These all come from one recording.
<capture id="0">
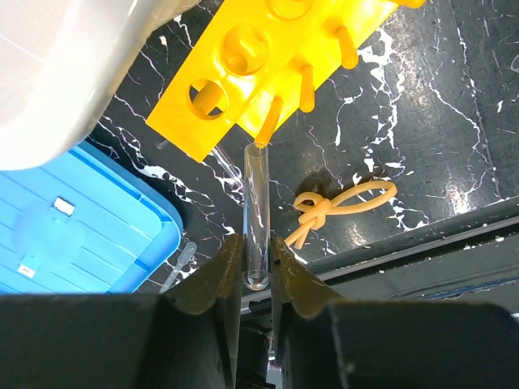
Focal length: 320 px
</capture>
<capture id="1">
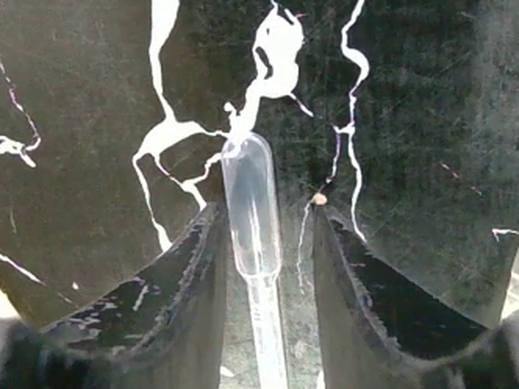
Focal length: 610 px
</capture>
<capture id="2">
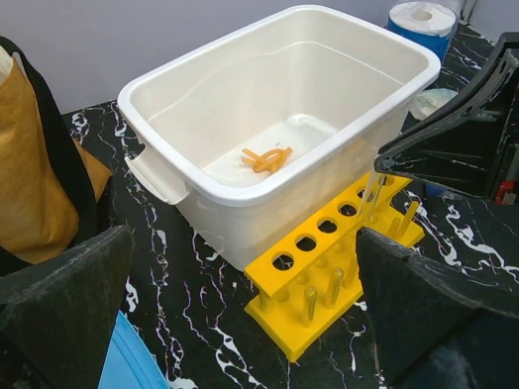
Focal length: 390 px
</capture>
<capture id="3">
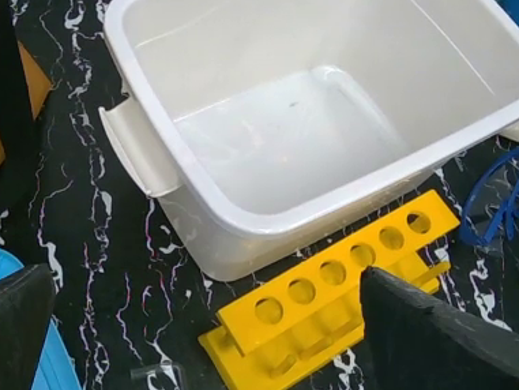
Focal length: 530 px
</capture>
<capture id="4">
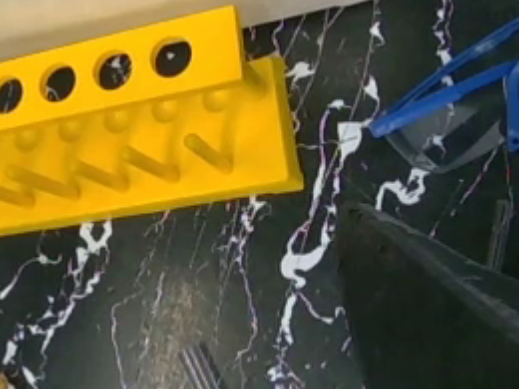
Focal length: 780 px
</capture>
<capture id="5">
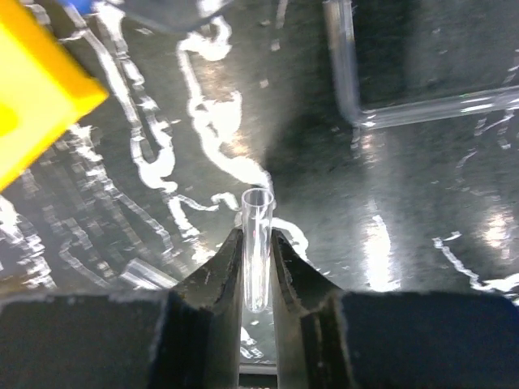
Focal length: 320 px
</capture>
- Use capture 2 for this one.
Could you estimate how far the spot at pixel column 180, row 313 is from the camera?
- 44.2 centimetres
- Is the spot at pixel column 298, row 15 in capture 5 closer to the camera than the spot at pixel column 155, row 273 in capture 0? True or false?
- true
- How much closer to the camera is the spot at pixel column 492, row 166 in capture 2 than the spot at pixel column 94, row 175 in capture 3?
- 26.7 centimetres
